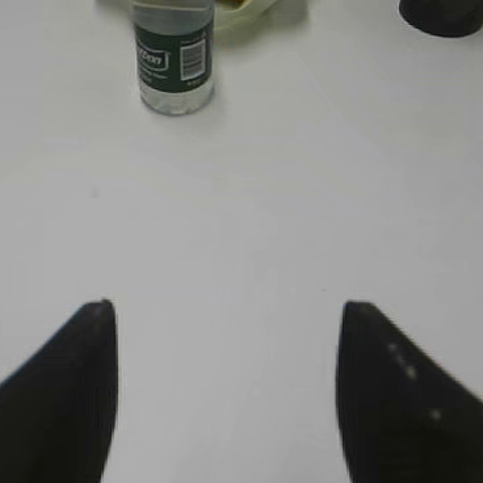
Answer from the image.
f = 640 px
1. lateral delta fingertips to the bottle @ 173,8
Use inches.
About 1.2 in left.
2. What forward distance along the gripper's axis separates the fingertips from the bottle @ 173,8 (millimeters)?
It's 349 mm.
